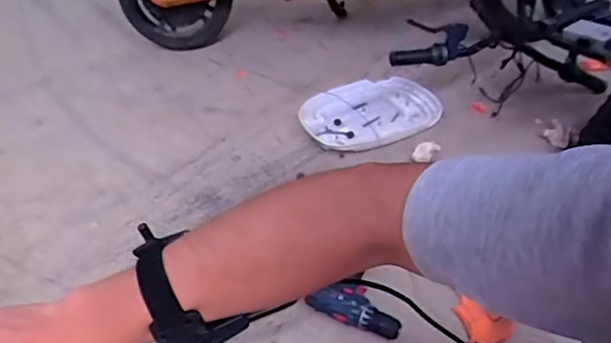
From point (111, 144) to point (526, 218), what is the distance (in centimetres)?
144.7

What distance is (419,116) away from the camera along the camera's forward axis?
1.626 meters

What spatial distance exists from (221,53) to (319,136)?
680 millimetres

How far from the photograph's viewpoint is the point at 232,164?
1492mm

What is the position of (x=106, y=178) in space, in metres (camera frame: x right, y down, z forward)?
(-0.491, 0.016, 1.467)

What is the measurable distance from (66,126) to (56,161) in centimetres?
23.7

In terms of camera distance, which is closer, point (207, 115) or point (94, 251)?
point (94, 251)

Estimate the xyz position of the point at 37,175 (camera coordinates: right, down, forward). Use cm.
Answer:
(-66.6, 0.9, 148.0)

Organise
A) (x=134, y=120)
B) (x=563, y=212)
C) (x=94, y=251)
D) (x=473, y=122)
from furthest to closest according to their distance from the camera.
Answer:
(x=134, y=120)
(x=473, y=122)
(x=94, y=251)
(x=563, y=212)

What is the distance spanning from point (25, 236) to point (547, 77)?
4.471ft

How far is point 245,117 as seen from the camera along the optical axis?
1.672 m

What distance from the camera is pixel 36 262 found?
4.188 ft

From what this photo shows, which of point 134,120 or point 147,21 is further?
point 147,21

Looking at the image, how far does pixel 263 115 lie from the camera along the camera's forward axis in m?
1.669

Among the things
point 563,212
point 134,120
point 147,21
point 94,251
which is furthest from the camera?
point 147,21

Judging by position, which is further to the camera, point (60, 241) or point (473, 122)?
point (473, 122)

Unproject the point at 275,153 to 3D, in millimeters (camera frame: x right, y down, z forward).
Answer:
(-76, -45, 1527)

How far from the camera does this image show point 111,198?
1426 mm

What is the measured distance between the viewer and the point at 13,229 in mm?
1353

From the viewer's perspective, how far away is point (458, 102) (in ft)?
5.322

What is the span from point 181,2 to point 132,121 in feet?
1.556

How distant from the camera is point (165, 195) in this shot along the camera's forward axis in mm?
1435
